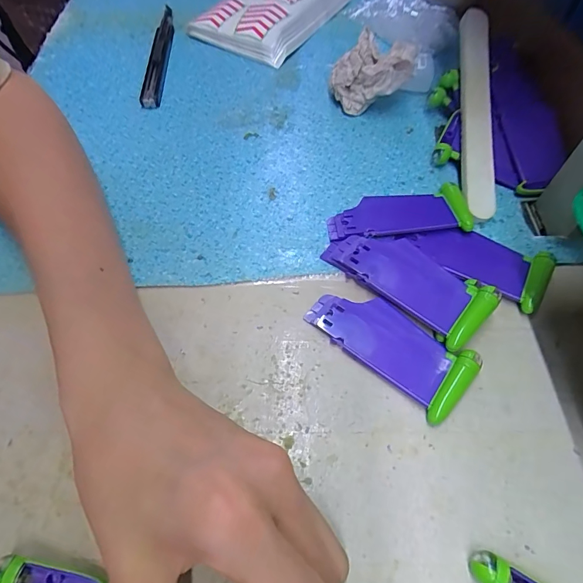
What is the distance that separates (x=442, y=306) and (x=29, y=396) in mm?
226

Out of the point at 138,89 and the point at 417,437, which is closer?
the point at 417,437

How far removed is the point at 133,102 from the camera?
12.87 inches

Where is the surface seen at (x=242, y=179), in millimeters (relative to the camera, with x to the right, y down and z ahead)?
(-35, -81, 285)

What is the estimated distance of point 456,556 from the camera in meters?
0.172

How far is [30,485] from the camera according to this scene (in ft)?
0.609

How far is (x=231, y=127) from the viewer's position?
0.312 meters

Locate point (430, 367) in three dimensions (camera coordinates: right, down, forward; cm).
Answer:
(7.4, 4.0, 20.9)

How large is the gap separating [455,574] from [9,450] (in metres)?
0.215

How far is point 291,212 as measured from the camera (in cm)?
27.1

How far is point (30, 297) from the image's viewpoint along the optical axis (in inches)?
9.20

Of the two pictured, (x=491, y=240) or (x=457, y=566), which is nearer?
(x=457, y=566)

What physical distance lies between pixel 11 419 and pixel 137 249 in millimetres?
115

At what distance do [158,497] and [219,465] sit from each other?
0.87 inches

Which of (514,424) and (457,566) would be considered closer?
(457,566)

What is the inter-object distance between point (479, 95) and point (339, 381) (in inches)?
8.83

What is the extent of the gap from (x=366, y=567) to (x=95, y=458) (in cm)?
12.2

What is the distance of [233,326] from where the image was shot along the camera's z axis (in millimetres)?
228

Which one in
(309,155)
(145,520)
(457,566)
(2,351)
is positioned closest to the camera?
(145,520)

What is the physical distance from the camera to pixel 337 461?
0.192 metres

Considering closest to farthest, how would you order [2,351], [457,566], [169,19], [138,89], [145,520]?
[145,520]
[457,566]
[2,351]
[138,89]
[169,19]

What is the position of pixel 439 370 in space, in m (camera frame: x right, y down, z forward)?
(0.078, 0.042, 0.208)

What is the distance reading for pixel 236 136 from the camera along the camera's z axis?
30.8 cm
